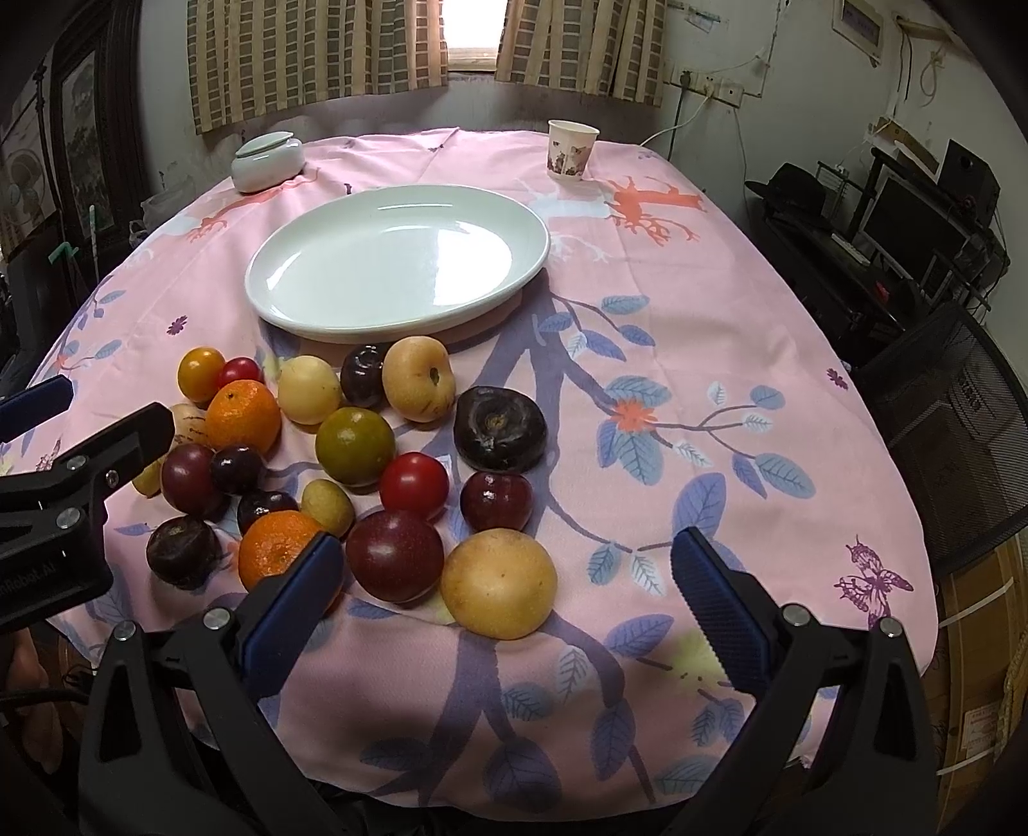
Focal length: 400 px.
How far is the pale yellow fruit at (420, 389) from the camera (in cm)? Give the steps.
True span ≈ 4.6 cm
Opposite edges: (407, 337), (429, 422)
Apparent span = √((429 − 407)² + (422 − 337)²) = 88 px
Depth = focal length × true span ÷ apparent span = 400 × 4.6 ÷ 88 = 20.9 cm
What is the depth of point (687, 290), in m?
0.306
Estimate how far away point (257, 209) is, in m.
0.423
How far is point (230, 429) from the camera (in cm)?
17.0
